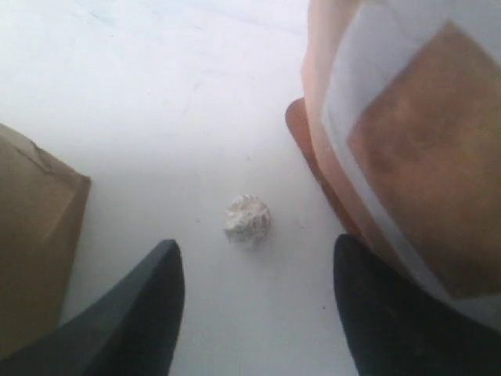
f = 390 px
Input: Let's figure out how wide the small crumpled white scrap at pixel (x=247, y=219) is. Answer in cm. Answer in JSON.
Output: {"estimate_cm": 1.8}
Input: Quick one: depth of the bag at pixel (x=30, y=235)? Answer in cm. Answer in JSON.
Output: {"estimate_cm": 14.1}
